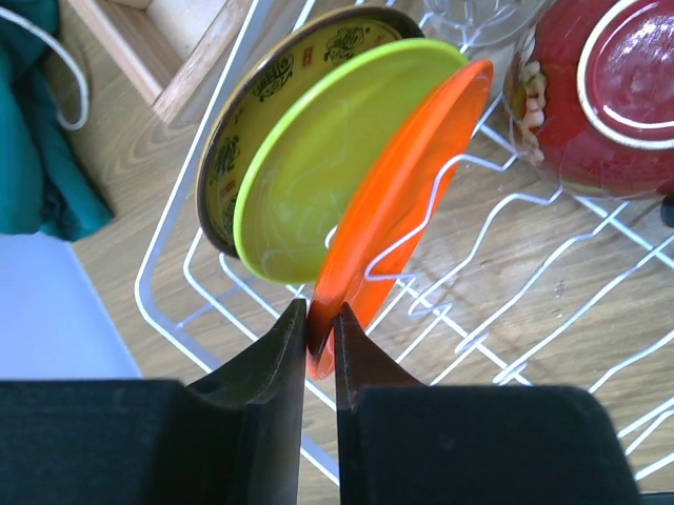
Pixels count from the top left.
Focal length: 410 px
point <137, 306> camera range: 423 mm
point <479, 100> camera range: 174 mm
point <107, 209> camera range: 390 mm
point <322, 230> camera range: 242 mm
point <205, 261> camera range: 370 mm
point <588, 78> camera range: 158 mm
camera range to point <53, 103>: 372 mm
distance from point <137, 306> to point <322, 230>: 277 mm
